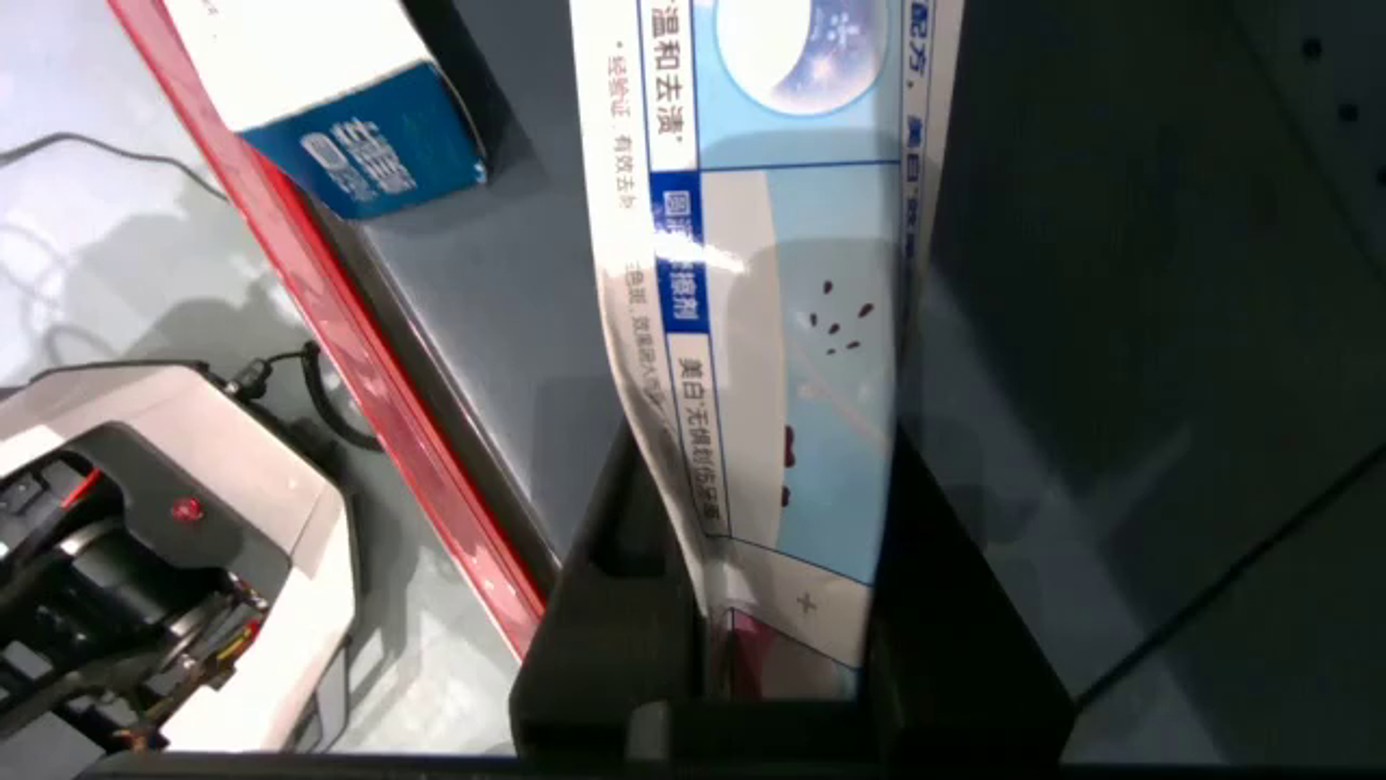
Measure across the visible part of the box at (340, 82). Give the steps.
Physical size ≈ 3.8 cm
Endpoints: (240, 133), (422, 42)
Size in pixels = √((422 - 240)² + (133 - 42)²) = 203 px
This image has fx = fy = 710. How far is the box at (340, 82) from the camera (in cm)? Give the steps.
Distance from the camera = focal length × physical size / size in pixels = 710 × 3.8 / 203 = 13.3 cm
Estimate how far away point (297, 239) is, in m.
0.177
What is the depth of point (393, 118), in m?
0.147
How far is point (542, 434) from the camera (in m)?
0.183
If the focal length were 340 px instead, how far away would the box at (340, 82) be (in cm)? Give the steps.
Distance from the camera = focal length × physical size / size in pixels = 340 × 3.8 / 203 = 6.4 cm
